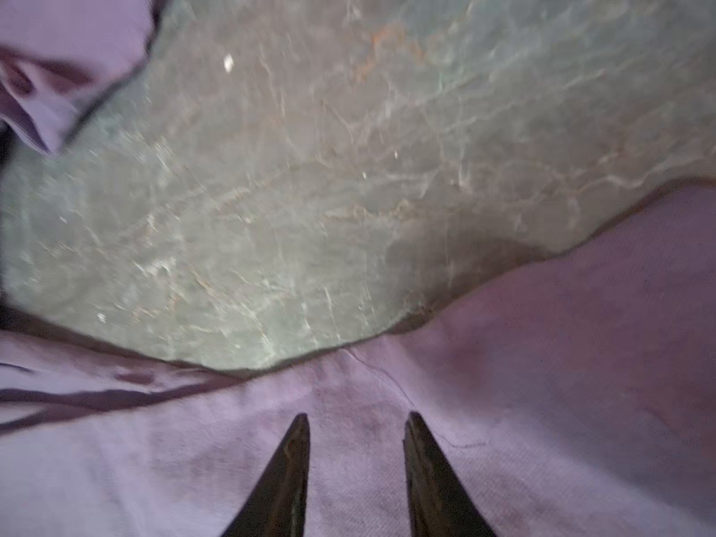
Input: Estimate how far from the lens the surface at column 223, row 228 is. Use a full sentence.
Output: The distance between the lens and the surface at column 223, row 228 is 18.0 centimeters.
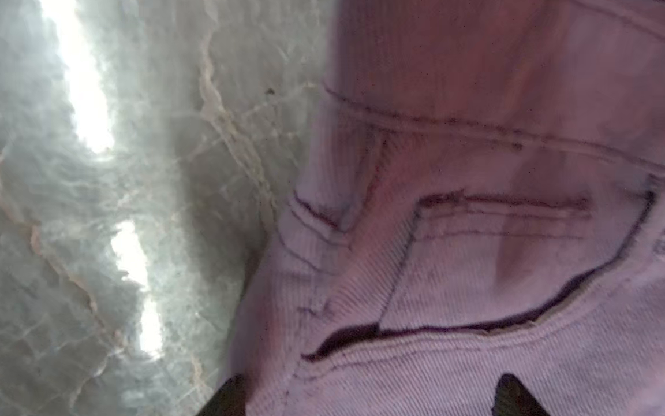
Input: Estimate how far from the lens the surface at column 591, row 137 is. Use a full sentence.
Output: The distance between the lens and the surface at column 591, row 137 is 9.8 centimeters.
